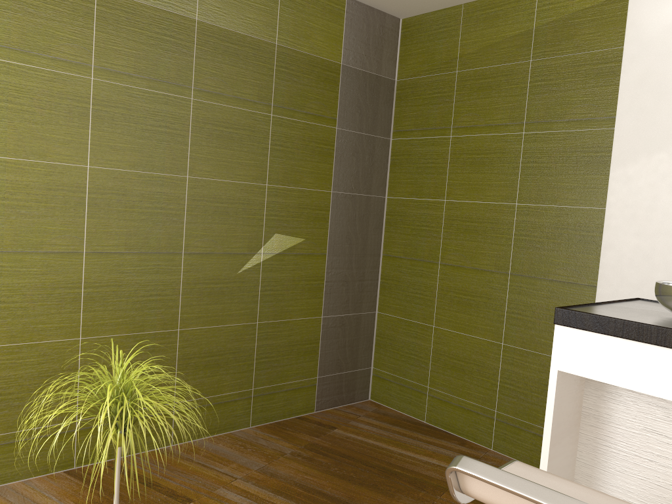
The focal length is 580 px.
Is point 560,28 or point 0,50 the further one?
point 560,28

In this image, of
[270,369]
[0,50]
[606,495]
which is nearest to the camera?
[606,495]

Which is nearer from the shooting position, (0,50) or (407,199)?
(0,50)

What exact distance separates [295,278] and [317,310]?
30 cm

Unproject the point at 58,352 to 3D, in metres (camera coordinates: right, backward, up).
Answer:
(-1.33, -2.79, -0.48)

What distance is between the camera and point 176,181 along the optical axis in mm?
3098

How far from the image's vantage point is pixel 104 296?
2905 millimetres

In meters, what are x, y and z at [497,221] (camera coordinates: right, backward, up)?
(0.98, -3.52, 0.18)

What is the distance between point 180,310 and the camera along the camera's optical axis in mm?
3197

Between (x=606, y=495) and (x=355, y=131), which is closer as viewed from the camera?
(x=606, y=495)

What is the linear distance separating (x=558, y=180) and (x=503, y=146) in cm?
42

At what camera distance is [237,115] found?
330cm

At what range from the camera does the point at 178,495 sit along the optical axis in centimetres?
271

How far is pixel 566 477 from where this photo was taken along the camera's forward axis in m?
1.95

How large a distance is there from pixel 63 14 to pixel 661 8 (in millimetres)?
2843

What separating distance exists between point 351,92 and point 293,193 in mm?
821

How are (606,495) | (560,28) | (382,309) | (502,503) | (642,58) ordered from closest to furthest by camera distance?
1. (502,503)
2. (606,495)
3. (642,58)
4. (560,28)
5. (382,309)

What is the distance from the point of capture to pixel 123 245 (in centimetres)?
294

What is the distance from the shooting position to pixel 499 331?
3507mm

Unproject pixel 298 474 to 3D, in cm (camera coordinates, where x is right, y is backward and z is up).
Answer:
(-19, -302, -116)

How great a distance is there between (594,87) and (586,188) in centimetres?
53

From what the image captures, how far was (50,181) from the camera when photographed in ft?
8.80

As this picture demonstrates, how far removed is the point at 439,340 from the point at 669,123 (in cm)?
183
